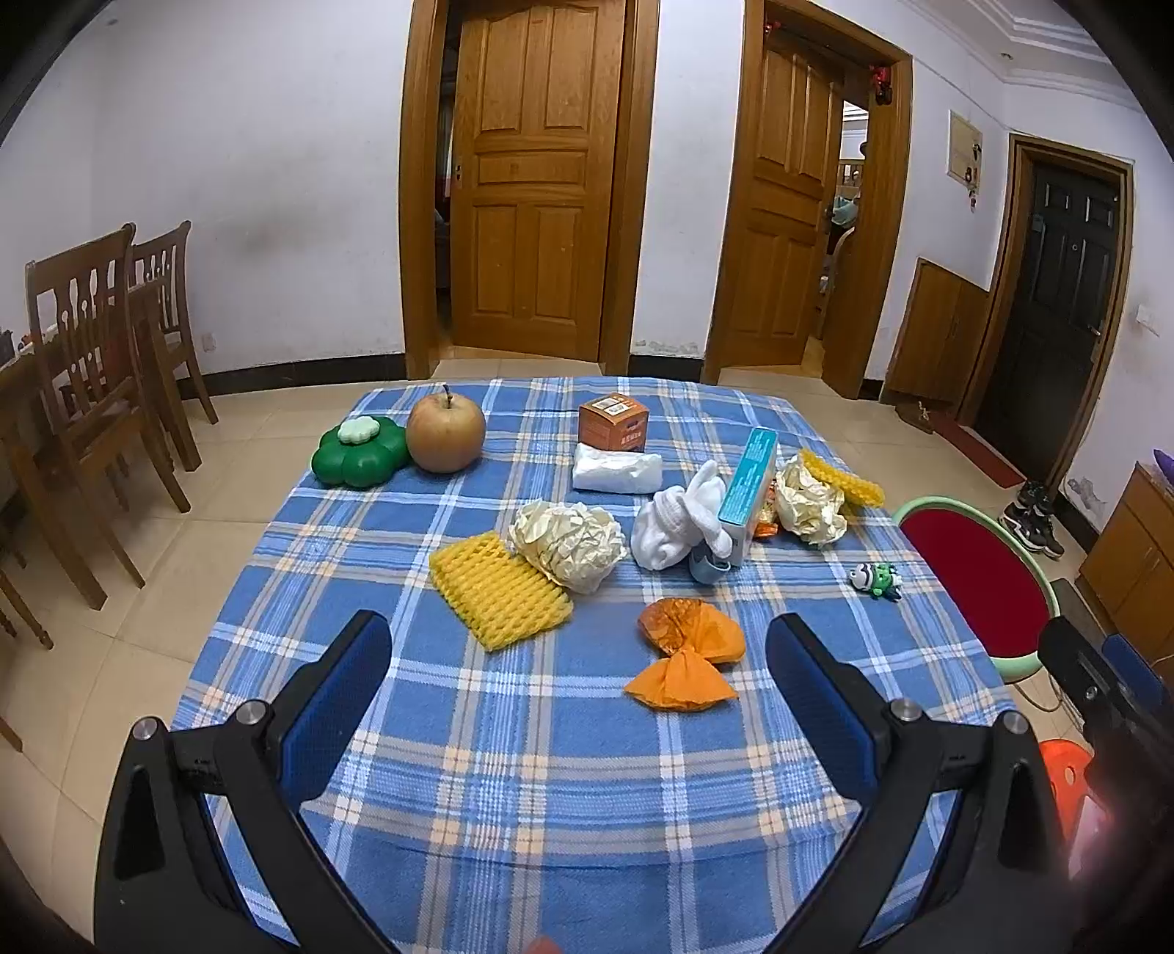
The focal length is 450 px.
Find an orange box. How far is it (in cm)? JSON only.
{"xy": [613, 422], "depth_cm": 36.4}
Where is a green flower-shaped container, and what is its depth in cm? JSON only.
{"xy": [356, 465], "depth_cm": 33.7}
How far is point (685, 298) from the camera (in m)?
1.787
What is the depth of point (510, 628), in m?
0.232
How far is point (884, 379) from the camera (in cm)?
209.1
